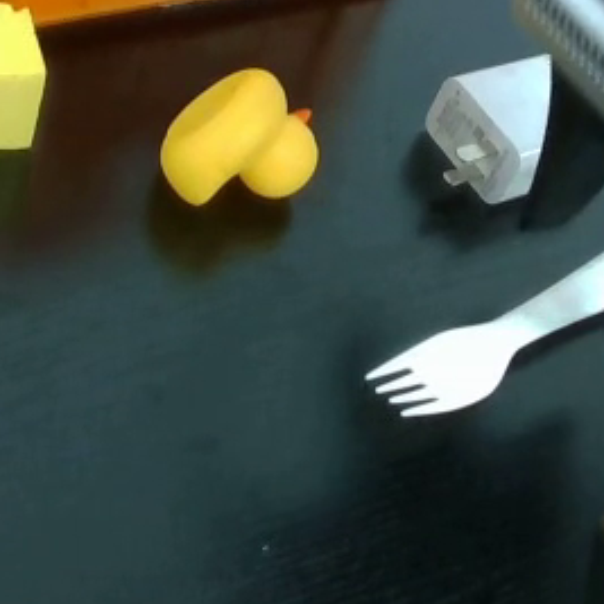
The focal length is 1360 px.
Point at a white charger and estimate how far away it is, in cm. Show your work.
Pixel: (492, 127)
Edge pixels: (488, 68), (488, 204)
Size in pixels = 204 − 68 = 136 px
True size ≈ 5.3 cm
Distance from the camera = focal length × true size / size in pixels = 1360 × 5.3 / 136 = 53.0 cm
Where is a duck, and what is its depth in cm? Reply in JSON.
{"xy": [236, 136], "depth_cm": 46.2}
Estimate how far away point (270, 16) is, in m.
0.558
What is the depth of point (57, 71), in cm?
50.9
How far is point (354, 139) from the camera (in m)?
0.521
